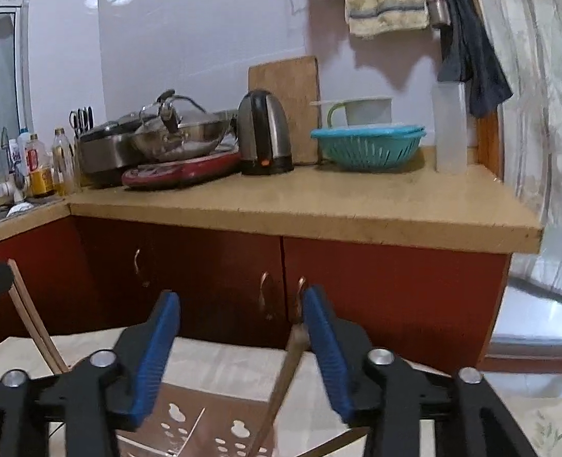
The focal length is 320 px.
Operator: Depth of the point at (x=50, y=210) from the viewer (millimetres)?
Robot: About 754 mm
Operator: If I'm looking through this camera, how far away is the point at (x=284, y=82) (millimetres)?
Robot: About 953 mm
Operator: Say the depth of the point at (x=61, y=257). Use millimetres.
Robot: About 798 mm
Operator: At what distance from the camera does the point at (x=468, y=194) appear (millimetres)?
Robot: About 484 mm
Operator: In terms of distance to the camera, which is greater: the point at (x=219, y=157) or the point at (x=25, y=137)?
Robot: The point at (x=25, y=137)
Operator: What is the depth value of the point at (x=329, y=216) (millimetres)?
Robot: About 450 mm
